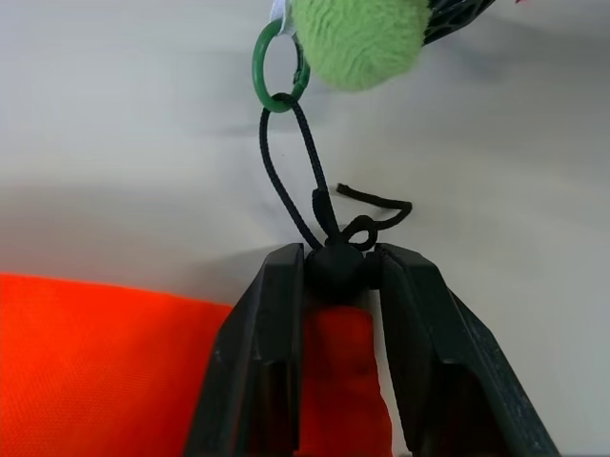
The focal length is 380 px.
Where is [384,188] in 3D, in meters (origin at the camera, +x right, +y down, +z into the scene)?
(0.024, -0.013, 0.116)

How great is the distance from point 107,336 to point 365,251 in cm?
6.8

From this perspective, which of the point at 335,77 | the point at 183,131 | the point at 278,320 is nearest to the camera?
the point at 278,320

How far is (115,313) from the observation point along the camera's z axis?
82 millimetres

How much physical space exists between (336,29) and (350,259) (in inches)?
2.09

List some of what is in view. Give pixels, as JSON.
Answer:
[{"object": "green ring", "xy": [276, 67]}, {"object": "black cord stopper", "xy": [334, 271]}]

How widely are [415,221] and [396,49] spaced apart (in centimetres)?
4.9

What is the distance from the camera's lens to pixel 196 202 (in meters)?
0.11

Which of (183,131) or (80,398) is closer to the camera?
(80,398)

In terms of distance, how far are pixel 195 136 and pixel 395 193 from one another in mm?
63

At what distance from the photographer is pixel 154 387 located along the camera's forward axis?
0.08 meters

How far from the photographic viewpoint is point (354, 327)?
0.299ft

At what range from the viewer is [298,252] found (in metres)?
0.09

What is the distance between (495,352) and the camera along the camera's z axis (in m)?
0.06

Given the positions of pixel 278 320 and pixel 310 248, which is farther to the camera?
pixel 310 248

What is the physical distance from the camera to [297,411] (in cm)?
6.3

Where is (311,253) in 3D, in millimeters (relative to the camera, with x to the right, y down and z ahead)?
(2, 6, 101)

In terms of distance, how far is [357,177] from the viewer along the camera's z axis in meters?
0.12
